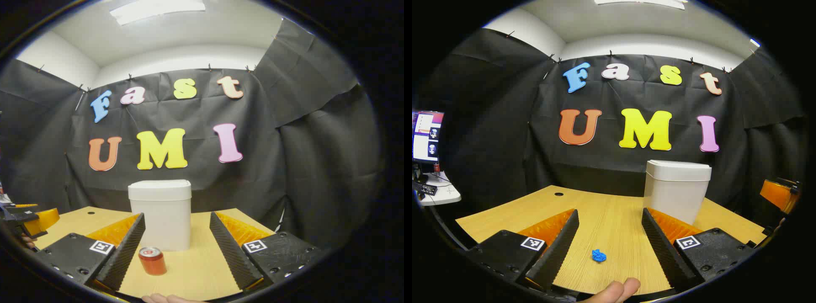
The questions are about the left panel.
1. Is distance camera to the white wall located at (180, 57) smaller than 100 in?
Yes
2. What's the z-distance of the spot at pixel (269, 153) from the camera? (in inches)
35.7 in
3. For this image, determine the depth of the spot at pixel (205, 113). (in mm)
983 mm
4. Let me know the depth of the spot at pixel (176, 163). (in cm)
88.7 cm
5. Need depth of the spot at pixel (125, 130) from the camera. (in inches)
36.0 in
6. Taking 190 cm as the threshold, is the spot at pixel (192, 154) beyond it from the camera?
No
